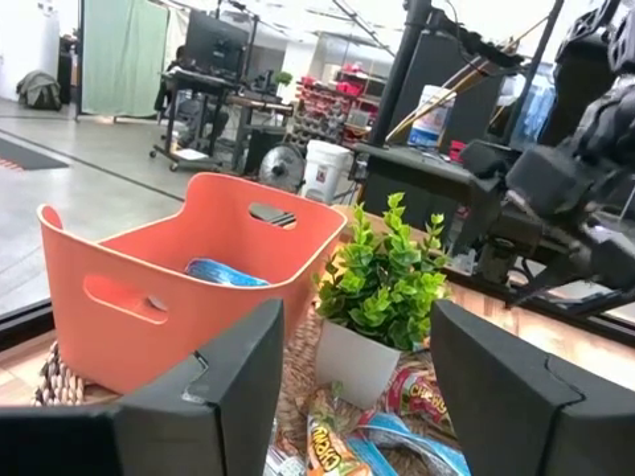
**I need to know which is nearer the camera, the point at (568,343) or the point at (245,429).**
the point at (245,429)

**Compare the depth of the point at (28,283) and the point at (40,19). Which is farther?**
the point at (40,19)

**am i right that the point at (245,135) is further from camera than the point at (240,421)**
yes

**Looking at this photo, what's the depth of the point at (193,167)?**
approximately 326 cm

